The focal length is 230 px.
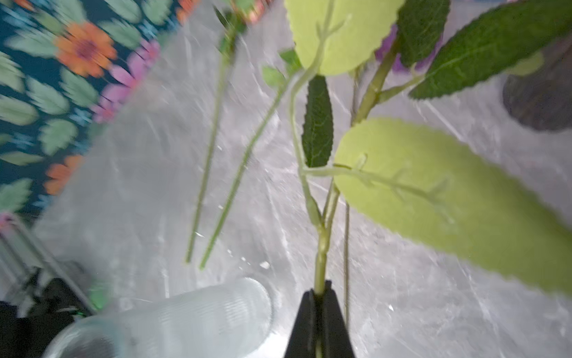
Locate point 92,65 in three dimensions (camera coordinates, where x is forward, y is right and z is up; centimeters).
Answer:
(58.4, -43.2, 24.3)

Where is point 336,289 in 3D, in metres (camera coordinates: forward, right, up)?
(0.308, 0.070, -0.137)

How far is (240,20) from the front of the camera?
1.657 feet

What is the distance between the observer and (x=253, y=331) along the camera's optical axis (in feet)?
0.97

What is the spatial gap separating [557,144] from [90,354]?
509mm

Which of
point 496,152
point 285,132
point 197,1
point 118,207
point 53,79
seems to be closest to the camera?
point 496,152

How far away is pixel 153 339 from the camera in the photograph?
18.4 cm

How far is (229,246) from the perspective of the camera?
383mm

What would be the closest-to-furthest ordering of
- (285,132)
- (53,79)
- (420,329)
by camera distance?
(420,329) < (285,132) < (53,79)

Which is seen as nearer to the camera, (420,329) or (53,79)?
(420,329)

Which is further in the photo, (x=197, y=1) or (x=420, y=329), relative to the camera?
(x=197, y=1)

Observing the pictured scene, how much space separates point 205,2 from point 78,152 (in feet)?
1.53

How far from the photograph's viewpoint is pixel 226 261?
377 millimetres

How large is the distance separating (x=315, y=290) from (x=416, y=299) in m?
0.26

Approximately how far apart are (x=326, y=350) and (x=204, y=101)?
511 millimetres

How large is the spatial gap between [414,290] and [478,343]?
0.08 m

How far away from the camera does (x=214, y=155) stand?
44.9cm

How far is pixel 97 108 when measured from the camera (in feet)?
2.04

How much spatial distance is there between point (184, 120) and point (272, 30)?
25.9 cm

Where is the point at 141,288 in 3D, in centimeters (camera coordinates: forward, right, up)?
(41.5, -22.7, -16.4)

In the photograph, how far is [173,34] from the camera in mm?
682

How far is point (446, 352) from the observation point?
0.25 m

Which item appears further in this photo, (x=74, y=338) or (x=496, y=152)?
(x=496, y=152)
